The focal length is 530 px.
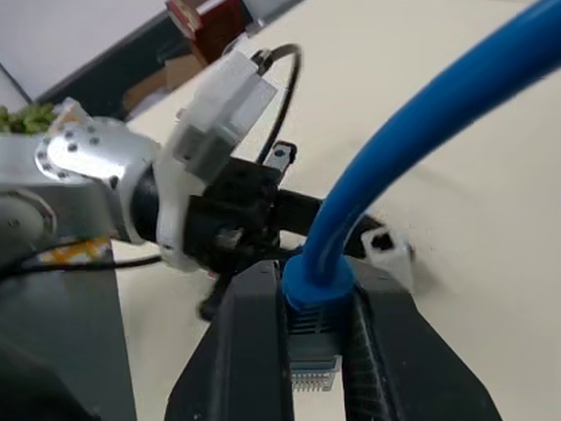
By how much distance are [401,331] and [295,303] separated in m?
0.02

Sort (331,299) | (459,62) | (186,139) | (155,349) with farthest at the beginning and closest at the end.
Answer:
(155,349) → (186,139) → (331,299) → (459,62)

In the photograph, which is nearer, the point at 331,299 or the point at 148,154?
the point at 331,299

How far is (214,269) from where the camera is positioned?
27.7 centimetres

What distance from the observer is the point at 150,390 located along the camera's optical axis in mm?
301

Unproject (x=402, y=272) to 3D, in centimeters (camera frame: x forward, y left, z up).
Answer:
(25.6, -5.8, -3.0)

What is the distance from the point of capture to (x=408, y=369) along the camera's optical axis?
0.07 metres

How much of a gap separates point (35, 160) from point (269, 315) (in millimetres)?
245

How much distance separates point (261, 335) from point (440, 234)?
0.22 meters

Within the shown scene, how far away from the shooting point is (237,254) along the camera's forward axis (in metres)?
0.27

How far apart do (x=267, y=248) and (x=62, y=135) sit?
5.19 inches

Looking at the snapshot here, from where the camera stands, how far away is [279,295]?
81mm

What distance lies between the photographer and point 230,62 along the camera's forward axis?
0.23 metres

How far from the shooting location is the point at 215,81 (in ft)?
0.75

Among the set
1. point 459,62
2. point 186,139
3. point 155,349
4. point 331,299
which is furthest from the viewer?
point 155,349

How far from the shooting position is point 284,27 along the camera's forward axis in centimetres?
65.4

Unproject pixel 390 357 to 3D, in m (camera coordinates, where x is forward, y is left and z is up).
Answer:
(0.068, -0.014, -0.019)

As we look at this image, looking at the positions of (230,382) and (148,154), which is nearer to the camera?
(230,382)

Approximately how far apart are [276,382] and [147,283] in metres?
0.34

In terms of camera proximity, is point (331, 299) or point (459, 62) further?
point (331, 299)

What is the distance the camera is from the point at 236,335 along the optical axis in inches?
2.79

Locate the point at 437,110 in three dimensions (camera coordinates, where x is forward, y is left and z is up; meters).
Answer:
(0.059, -0.017, 0.011)
